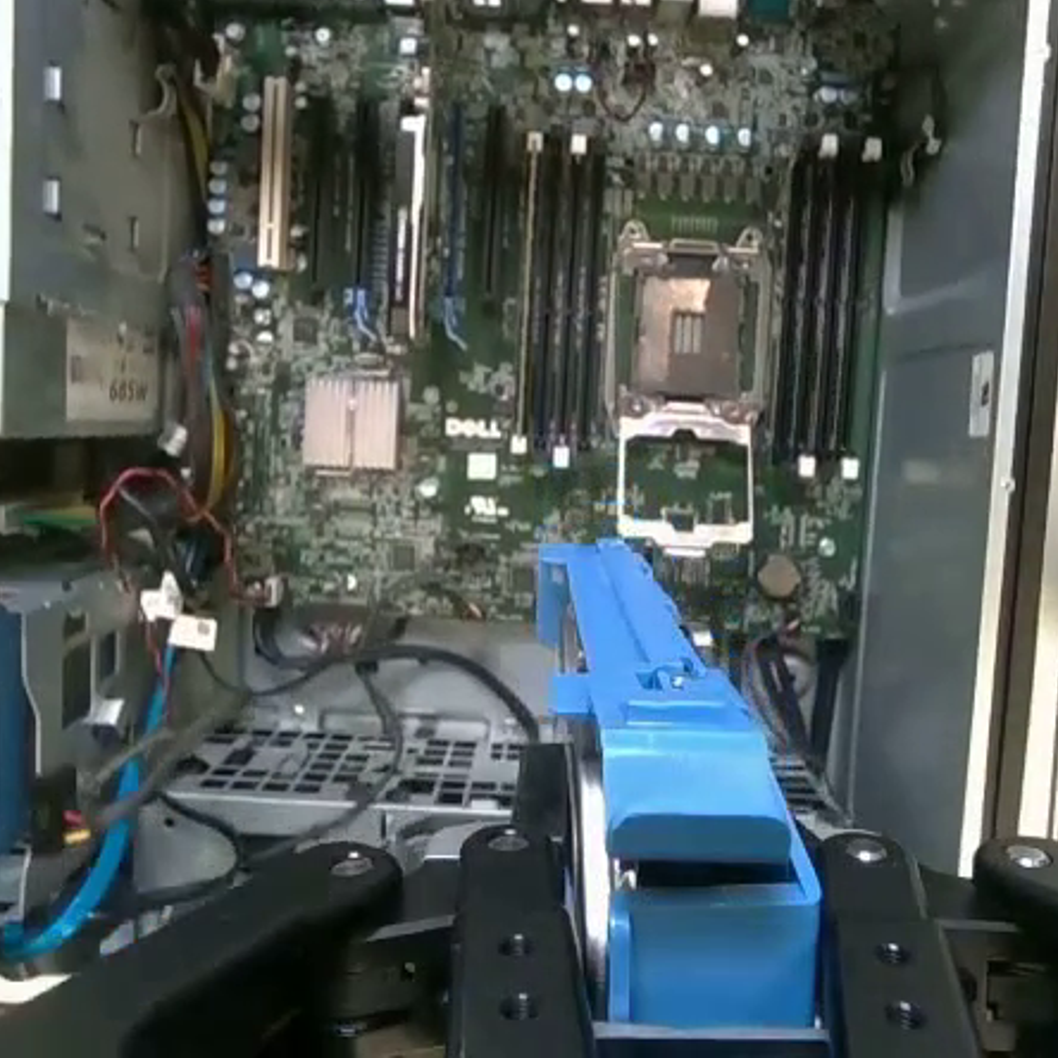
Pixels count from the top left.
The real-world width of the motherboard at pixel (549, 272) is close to 31.5 centimetres.
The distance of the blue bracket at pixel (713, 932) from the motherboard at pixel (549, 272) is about 38.8 centimetres.
